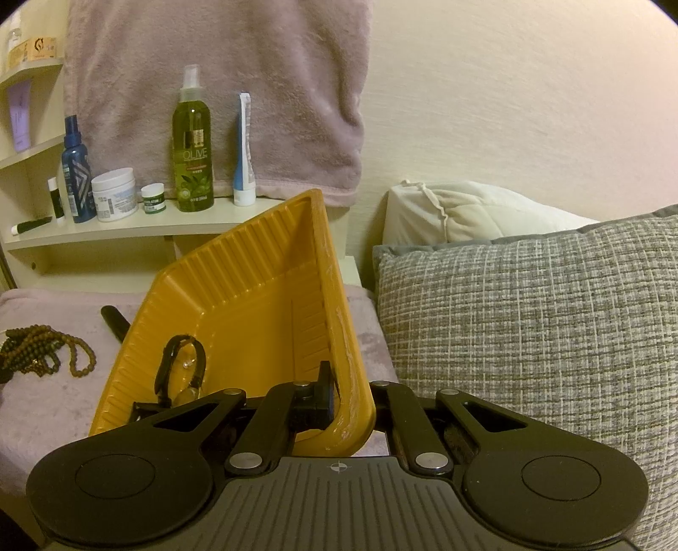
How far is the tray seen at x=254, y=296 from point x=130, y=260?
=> 27 centimeters
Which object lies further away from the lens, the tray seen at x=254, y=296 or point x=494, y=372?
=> The tray seen at x=254, y=296
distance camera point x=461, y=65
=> 34 centimeters
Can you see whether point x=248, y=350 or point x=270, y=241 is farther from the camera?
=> Point x=270, y=241
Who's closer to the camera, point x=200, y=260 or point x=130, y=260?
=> Point x=200, y=260
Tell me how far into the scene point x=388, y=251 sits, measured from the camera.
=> 40 centimeters
